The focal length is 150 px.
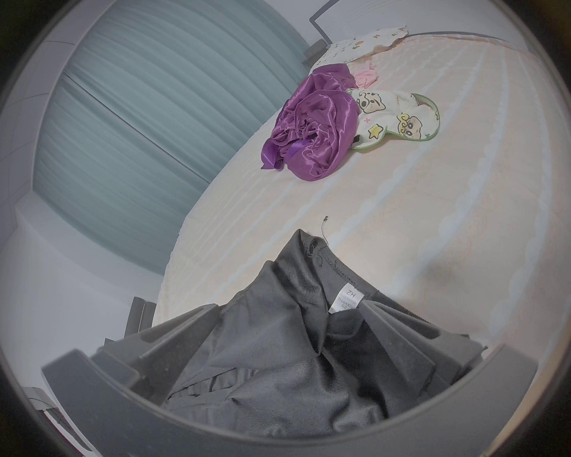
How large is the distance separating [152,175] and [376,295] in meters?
1.941

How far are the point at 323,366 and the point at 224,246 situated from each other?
310 millimetres

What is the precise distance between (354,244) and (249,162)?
1.939ft

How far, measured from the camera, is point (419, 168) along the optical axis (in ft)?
0.423

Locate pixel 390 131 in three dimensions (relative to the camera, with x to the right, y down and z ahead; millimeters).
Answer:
(139, -128, 158)

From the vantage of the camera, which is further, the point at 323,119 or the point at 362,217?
the point at 323,119

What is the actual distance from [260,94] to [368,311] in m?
1.716

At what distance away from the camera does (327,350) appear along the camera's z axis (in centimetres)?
9.7

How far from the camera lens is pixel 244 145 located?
101.2cm

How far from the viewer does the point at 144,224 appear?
1475mm

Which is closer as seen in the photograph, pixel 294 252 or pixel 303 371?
pixel 303 371

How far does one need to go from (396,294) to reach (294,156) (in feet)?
0.850

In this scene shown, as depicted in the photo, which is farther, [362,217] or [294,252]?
[294,252]

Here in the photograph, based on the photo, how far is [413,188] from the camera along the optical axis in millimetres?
127

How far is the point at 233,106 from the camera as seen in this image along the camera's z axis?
3.758 feet

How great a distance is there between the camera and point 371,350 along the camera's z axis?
82 millimetres

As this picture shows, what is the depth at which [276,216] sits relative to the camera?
0.264 meters

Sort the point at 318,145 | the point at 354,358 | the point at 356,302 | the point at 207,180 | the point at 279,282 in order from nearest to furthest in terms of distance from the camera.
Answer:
the point at 354,358 < the point at 356,302 < the point at 279,282 < the point at 318,145 < the point at 207,180

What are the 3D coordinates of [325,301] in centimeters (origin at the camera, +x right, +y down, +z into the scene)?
(3.7, 6.7, 13.2)

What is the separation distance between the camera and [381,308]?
0.234 ft

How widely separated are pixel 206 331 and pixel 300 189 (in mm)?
231

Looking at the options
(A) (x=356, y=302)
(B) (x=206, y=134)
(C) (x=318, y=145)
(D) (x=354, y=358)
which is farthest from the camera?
(B) (x=206, y=134)

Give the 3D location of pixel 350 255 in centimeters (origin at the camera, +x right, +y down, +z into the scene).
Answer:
(6.4, 2.6, 14.4)
